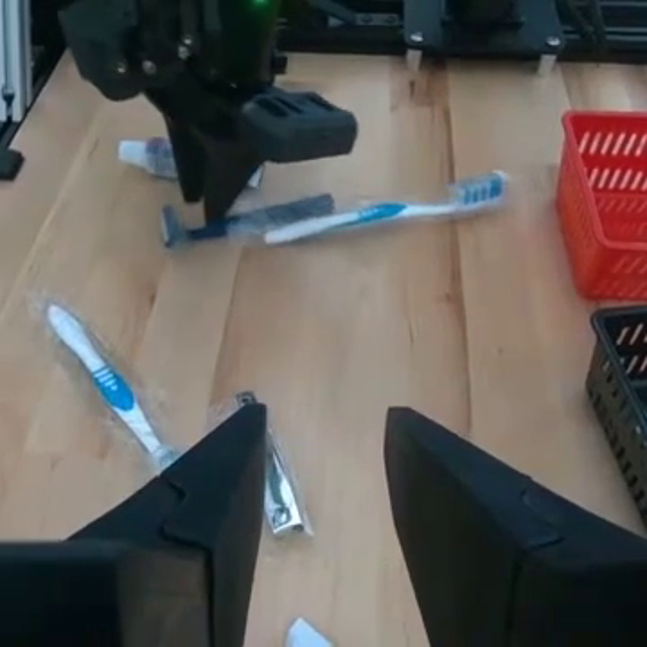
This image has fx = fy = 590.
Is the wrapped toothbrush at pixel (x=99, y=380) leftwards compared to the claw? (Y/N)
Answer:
Y
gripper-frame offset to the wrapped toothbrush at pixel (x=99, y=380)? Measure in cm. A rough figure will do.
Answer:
Left by 11 cm, down by 8 cm, forward by 19 cm
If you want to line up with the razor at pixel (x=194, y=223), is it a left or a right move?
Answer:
Left
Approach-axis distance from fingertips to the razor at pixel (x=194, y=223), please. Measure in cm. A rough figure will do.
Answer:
29 cm
